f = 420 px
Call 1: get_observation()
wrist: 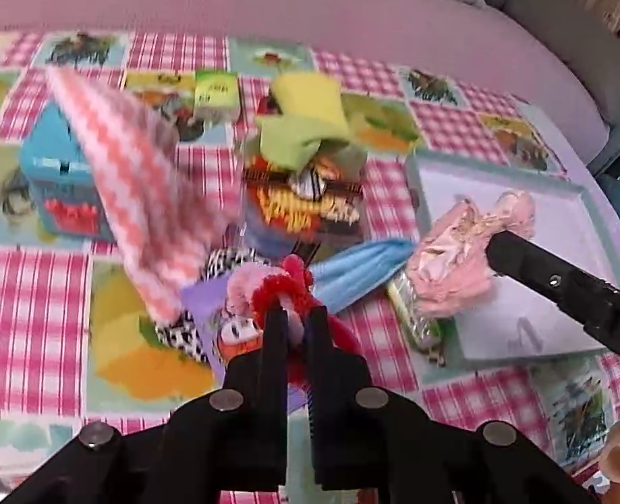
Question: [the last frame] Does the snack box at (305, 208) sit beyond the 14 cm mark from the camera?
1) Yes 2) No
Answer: 1

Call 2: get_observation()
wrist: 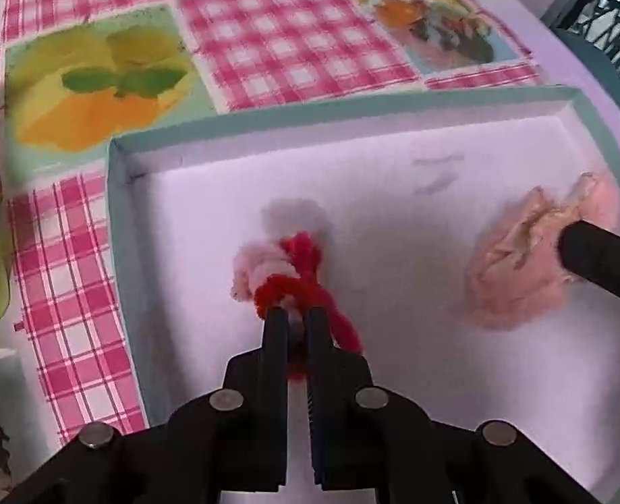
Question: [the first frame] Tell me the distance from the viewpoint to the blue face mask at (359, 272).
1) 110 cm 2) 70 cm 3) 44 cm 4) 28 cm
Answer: 4

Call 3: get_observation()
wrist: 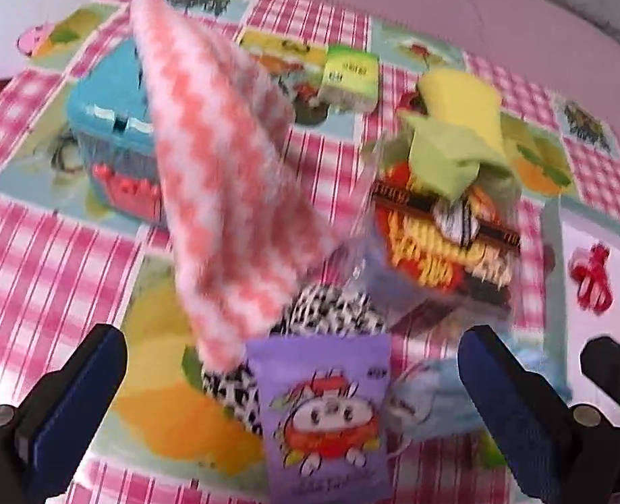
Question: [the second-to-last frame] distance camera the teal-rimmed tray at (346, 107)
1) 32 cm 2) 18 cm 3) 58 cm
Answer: 2

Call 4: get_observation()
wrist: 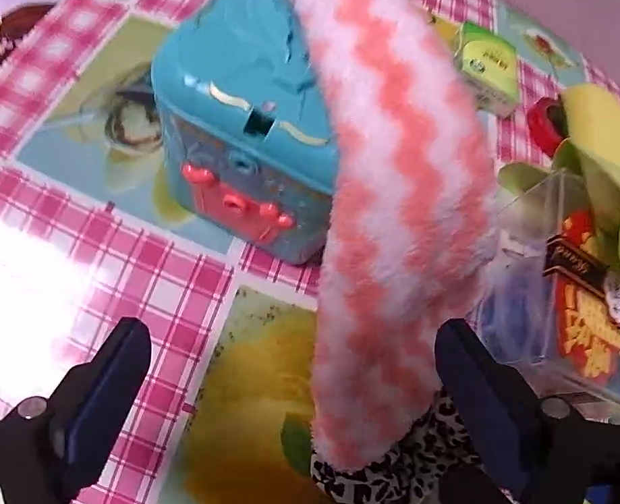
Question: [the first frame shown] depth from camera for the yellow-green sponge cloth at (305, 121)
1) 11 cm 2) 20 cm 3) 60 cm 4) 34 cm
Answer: 4

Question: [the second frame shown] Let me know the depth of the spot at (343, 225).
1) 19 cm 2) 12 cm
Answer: 1

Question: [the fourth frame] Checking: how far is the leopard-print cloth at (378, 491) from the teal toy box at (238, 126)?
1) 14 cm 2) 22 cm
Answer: 1

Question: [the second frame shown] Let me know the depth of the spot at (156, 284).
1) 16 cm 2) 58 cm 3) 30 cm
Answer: 1

